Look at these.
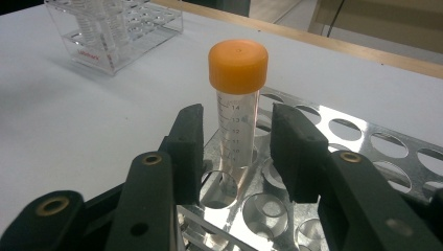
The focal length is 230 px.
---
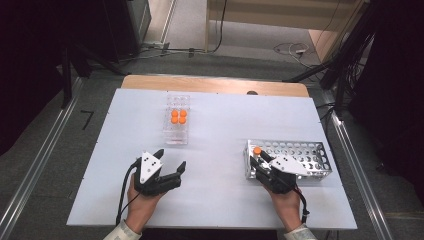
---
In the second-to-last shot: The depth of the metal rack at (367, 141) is 4.9 inches.
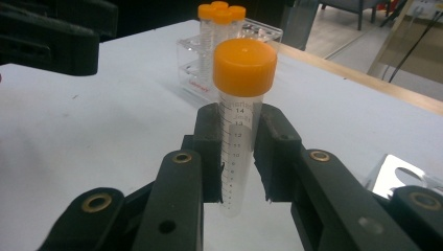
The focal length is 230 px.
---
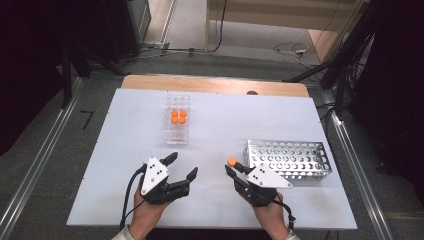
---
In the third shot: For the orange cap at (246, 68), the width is 0.7 inches.
